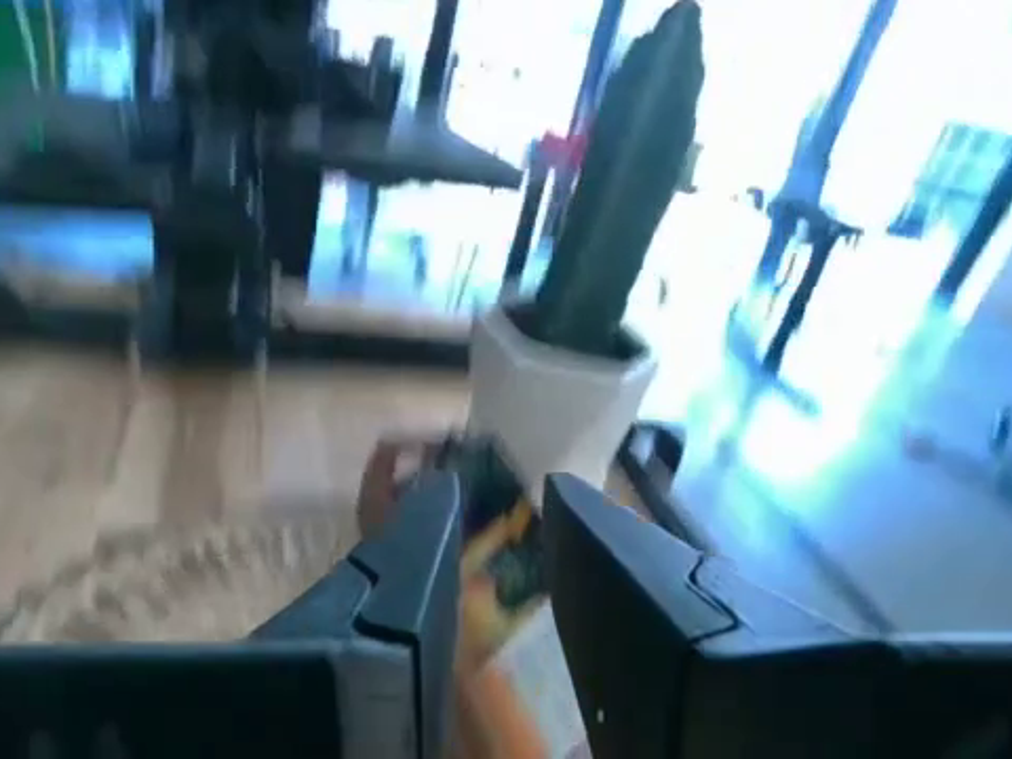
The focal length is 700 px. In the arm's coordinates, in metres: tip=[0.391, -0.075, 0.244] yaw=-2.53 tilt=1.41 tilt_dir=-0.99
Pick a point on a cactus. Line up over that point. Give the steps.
Cactus: pixel (641, 129)
Going straight down, the gripper lands: below the picture
Offset right in the picture ≈ 0.108 m
Offset up in the picture ≈ 0.369 m
Picture right, in the arm's axes = (cos(yaw), sin(yaw)) = (cos(-2.53), sin(-2.53)) = (-0.819, -0.574)
Picture up, in the arm's axes = (-sin(yaw), cos(yaw)) = (0.574, -0.819)
Move = offset right × picture right + offset up × picture up = 0.108 × (-0.819, -0.574) + 0.369 × (0.574, -0.819) = (0.123, -0.364) m
New position = tip + move = (0.391, -0.075) + (0.123, -0.364) = (0.514, -0.439) m
Distance to move = √(0.123² + (-0.364)²) = 0.384 m
Lined up to begin with (within 0.02 m)? 0.384 ≥ 0.02, so no
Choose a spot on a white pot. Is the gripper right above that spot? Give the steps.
White pot: pixel (557, 397)
Going straight down, the gripper lands: below the picture
Offset right in the picture ≈ 0.096 m
Offset up in the picture ≈ 0.323 m
Picture right, in the arm's axes = (cos(yaw), sin(yaw)) = (cos(-2.53), sin(-2.53)) = (-0.819, -0.574)
Picture up, in the arm's axes = (-sin(yaw), cos(yaw)) = (0.574, -0.819)
Move = offset right × picture right + offset up × picture up = 0.096 × (-0.819, -0.574) + 0.323 × (0.574, -0.819) = (0.107, -0.320) m
New position = tip + move = (0.391, -0.075) + (0.107, -0.320) = (0.498, -0.395) m
Distance to move = √(0.107² + (-0.320)²) = 0.337 m
Lined up (within 0.02 m)? 0.337 ≥ 0.02, so no
